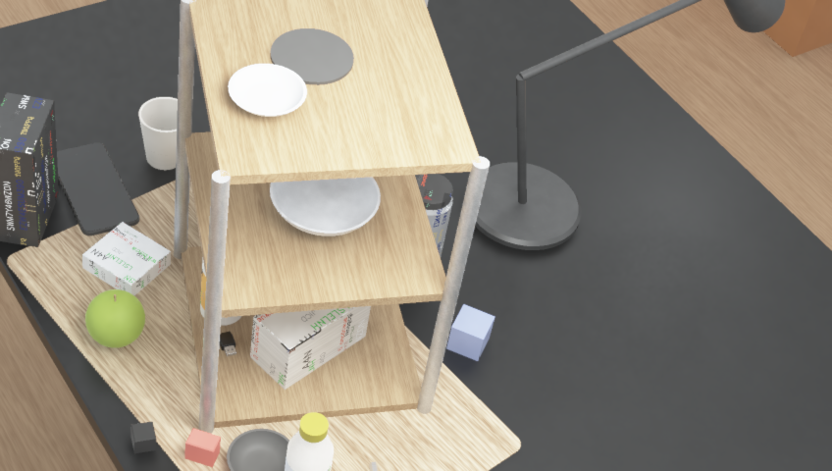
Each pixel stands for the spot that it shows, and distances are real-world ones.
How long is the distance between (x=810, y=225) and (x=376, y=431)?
1.635 metres

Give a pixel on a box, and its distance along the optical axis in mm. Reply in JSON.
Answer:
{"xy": [26, 168], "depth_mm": 1766}

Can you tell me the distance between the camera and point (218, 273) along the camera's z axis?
1.505m

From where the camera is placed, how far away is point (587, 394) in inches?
71.86

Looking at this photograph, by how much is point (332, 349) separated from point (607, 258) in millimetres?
434

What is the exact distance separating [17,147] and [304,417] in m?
0.502

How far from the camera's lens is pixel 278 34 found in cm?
157.6

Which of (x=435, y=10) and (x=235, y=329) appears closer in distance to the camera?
(x=235, y=329)

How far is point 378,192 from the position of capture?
1.671 metres

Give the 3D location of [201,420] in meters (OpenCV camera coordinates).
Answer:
(-0.245, 0.211, 1.687)

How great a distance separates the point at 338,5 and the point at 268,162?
26.7 cm

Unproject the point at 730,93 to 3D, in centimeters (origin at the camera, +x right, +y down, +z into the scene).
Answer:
(71.7, -32.3, 336.6)

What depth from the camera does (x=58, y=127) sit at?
2.023 metres

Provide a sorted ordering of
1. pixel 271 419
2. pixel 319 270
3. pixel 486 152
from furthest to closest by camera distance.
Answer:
pixel 486 152
pixel 271 419
pixel 319 270

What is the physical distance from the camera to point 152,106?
197.5cm

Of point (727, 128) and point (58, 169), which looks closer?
point (58, 169)

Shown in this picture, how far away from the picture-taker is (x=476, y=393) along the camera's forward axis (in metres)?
1.802

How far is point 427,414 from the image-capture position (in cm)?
176.8

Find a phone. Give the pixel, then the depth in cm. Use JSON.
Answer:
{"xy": [94, 189], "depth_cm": 193.7}
